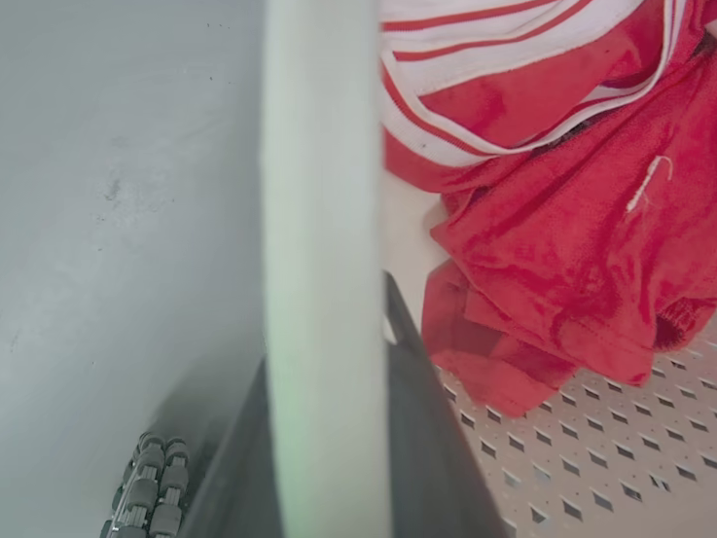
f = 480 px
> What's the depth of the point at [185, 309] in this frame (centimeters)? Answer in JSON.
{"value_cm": 43.9}
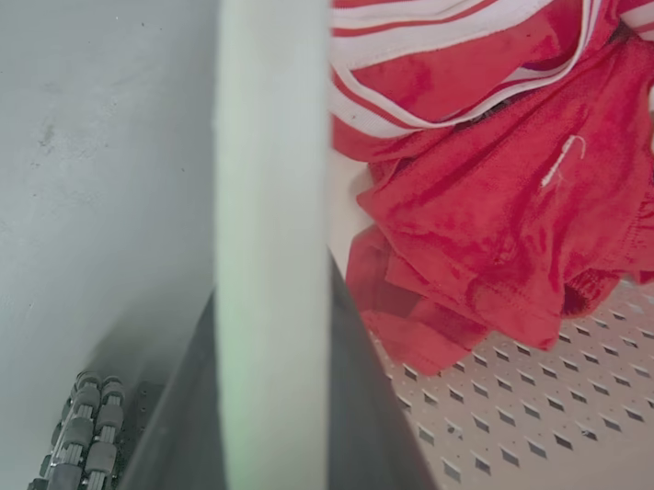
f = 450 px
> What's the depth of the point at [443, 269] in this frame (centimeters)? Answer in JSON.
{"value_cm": 22.0}
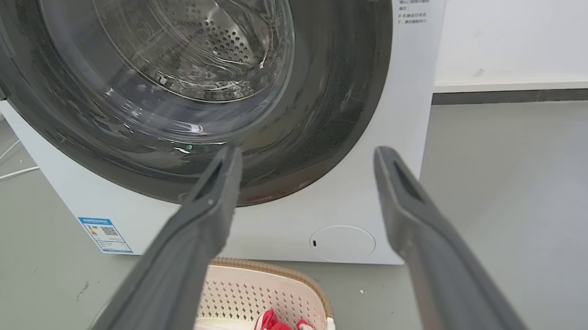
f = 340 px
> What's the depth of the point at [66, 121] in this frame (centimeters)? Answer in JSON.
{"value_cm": 44.9}
